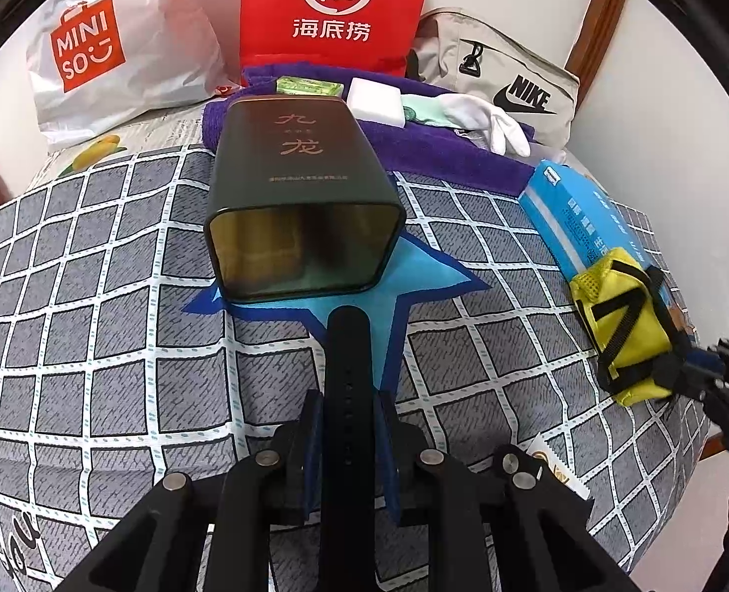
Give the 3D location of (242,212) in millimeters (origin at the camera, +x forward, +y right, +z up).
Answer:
(100, -43, 30)

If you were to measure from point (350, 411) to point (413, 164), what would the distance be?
196 mm

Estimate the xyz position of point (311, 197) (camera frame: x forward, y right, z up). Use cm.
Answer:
(10.7, -1.9, 3.6)

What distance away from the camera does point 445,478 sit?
0.217ft

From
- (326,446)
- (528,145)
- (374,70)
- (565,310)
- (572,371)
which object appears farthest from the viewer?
(374,70)

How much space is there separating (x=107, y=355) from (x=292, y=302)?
102mm

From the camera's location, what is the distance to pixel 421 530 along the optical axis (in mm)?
99

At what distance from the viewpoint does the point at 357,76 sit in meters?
0.324

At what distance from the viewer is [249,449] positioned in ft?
0.329

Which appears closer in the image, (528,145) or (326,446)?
(326,446)

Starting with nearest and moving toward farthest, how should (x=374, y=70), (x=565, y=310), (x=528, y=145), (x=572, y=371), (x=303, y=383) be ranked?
(x=303, y=383) → (x=572, y=371) → (x=565, y=310) → (x=528, y=145) → (x=374, y=70)

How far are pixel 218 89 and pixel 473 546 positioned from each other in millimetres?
447

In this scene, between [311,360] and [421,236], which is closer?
[311,360]

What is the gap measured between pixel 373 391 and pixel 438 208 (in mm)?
151

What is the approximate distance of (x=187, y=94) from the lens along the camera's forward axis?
0.252 meters

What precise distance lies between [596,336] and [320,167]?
200 mm

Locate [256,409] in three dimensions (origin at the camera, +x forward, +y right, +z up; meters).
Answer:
(0.115, -0.045, -0.047)

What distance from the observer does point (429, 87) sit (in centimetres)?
34.4

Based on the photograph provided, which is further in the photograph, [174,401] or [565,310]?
[565,310]

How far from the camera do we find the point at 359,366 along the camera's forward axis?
12.9 cm

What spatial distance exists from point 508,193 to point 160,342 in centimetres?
29.8

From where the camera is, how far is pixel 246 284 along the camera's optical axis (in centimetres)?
13.6

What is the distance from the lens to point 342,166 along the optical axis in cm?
12.2
